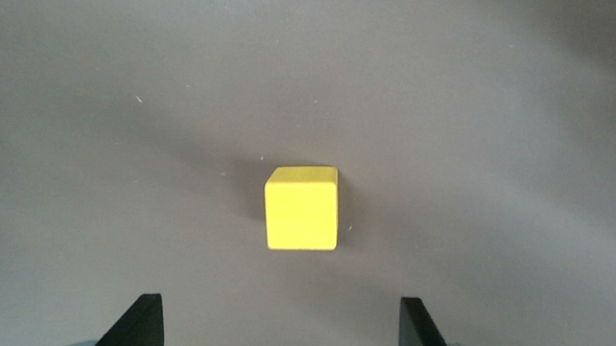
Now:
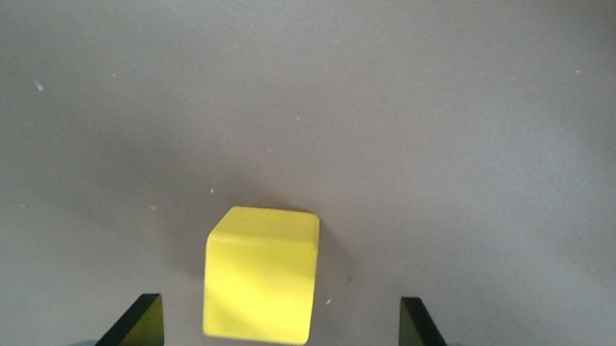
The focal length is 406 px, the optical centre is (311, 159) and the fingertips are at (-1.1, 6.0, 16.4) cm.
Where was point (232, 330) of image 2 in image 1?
[285, 244]
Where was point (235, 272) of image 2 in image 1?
[284, 206]
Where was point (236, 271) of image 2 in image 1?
[285, 206]
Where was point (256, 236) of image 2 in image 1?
[295, 182]
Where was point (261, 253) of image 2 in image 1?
[300, 192]
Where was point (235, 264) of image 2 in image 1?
[283, 202]
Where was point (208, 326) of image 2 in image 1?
[271, 242]
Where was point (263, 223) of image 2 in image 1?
[299, 174]
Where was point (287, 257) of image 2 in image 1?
[317, 193]
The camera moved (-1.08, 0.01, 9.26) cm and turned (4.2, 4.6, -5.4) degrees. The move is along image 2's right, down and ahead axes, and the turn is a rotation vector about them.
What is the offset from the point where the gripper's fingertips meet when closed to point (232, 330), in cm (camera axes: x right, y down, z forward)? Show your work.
In image 1: (285, 244)
Lens distortion: small
Without the rotation = (285, 244) rotated by (-4.2, -4.6, 5.4) degrees = (242, 272)
Shift in y = 272 - 330 = -58 px
Pixels from centre = 272 - 159 = 113 px
Depth = (focal length × move down - pixels from centre × move ahead) / shift = (406 × 0.01 - 113 × 9.26) / (-58) = (4.06 - 1046.38) / (-58) = -1042.32 / (-58) = 18.0 cm
Right of the camera = (x - centre x) × depth / focal length = (232 - 311) × 18.0 / 406 = -3.5 cm
Down from the camera = (y - centre y) × depth / focal length = (330 - 159) × 18.0 / 406 = 7.6 cm
Offset = (right, down, depth) - fingertips = (-3.5, 7.6, 18.0) - (-1.1, 6.0, 16.4) = (-2.4, 1.6, 1.6) cm
Between the fingers? no
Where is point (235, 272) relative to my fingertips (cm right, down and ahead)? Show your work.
In image 1: (284, 206)
Lens distortion: small
Without the rotation = (284, 206) rotated by (-4.2, -4.6, 5.4) degrees = (245, 233)
Shift in y = 233 - 272 = -39 px
Pixels from centre = 233 - 159 = 74 px
Depth = (focal length × move down - pixels from centre × move ahead) / shift = (406 × 0.01 - 74 × 9.26) / (-39) = (4.06 - 685.24) / (-39) = -681.18 / (-39) = 17.5 cm
Right of the camera = (x - centre x) × depth / focal length = (235 - 311) × 17.5 / 406 = -3.3 cm
Down from the camera = (y - centre y) × depth / focal length = (272 - 159) × 17.5 / 406 = 4.9 cm
Offset = (right, down, depth) - fingertips = (-3.3, 4.9, 17.5) - (-1.1, 6.0, 16.4) = (-2.2, -1.1, 1.1) cm
Between the fingers? maybe
